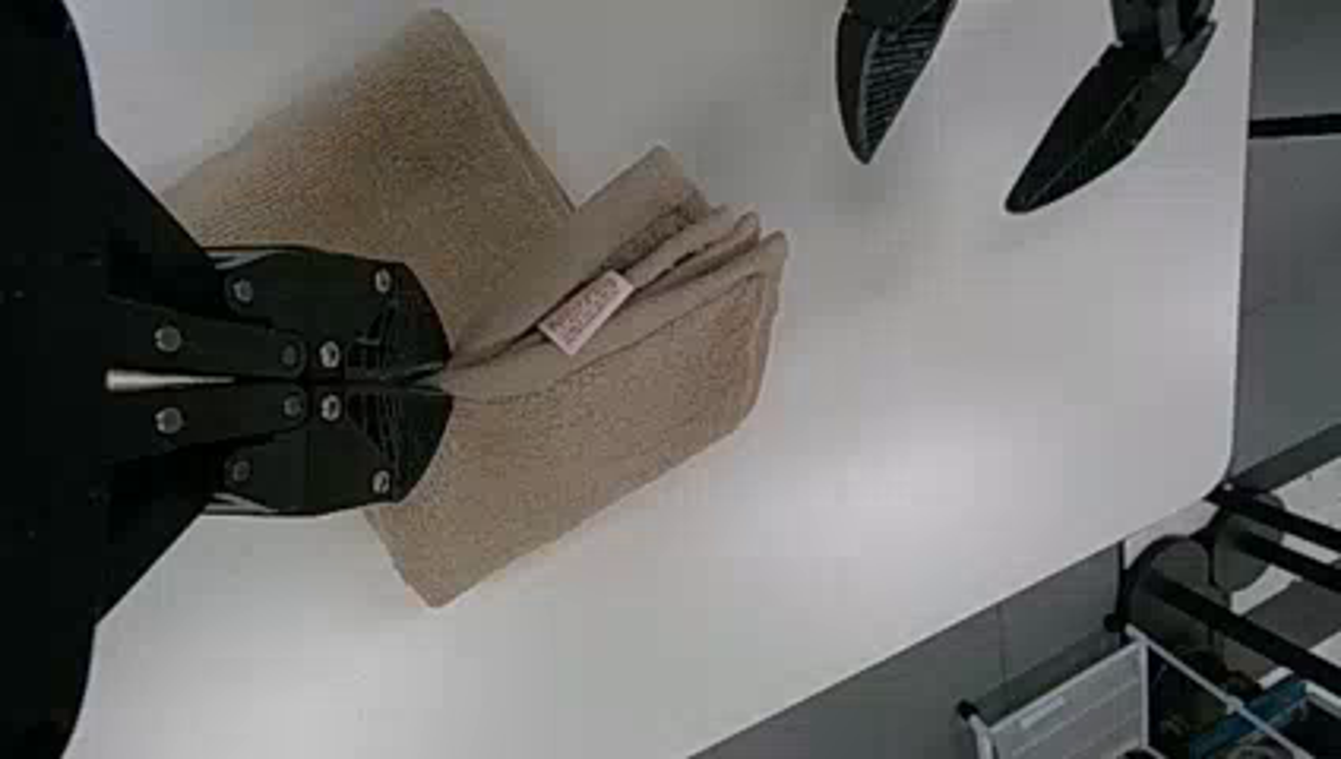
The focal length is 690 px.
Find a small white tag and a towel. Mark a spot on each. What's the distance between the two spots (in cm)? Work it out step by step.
Small white tag: pixel (570, 324), depth: about 30.5 cm
Towel: pixel (393, 169), depth: about 29.4 cm
Offset in the image plane: about 10.0 cm
Depth offset = 30.5 - 29.4 = 1.1 cm
Total distance = sqrt(offset in the image plane^2 + depth offset^2) = sqrt(10.0^2 + 1.1^2) = 10.1 cm
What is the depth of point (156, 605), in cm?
31.9
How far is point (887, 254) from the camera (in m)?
0.41
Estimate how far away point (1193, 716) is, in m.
2.10
